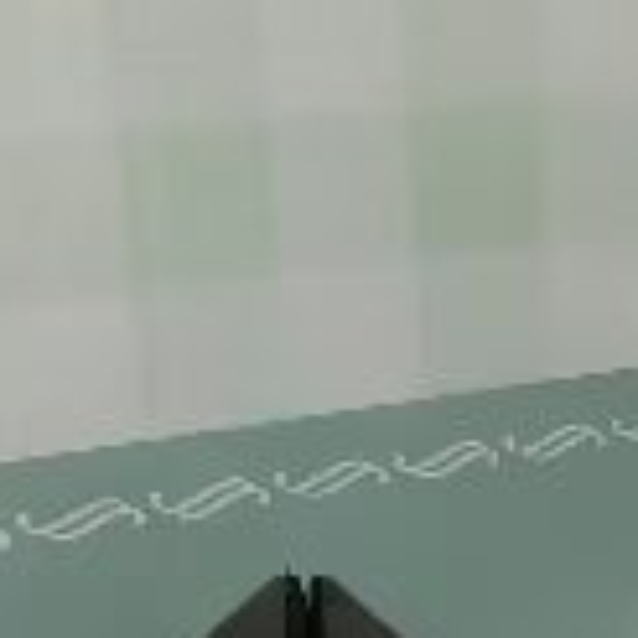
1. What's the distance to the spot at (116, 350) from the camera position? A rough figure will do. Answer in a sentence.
The depth is 321 mm.
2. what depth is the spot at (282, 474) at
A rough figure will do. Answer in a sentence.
It's about 340 mm away.
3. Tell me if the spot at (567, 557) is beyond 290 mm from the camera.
yes
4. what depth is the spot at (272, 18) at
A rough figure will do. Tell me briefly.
Close to 322 mm.
